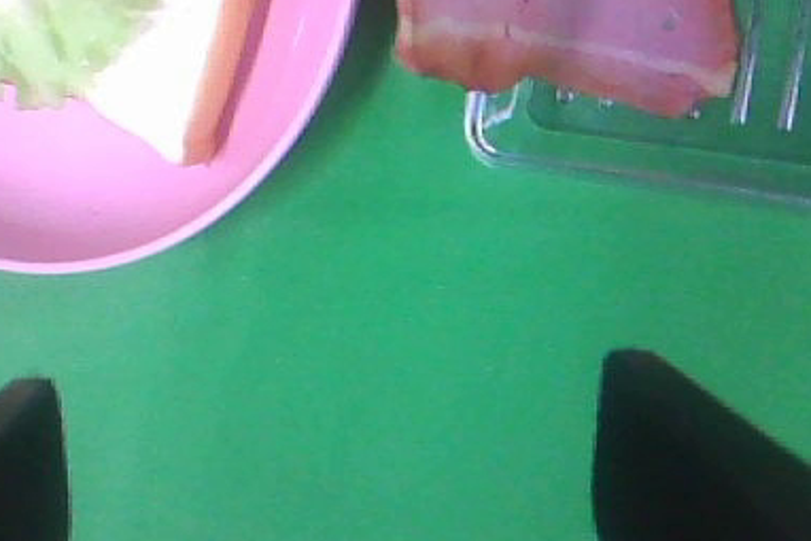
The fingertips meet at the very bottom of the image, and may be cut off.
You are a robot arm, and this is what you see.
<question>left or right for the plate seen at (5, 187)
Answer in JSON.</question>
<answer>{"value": "left"}</answer>
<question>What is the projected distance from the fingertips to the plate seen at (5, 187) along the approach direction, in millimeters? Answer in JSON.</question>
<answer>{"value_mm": 226}</answer>
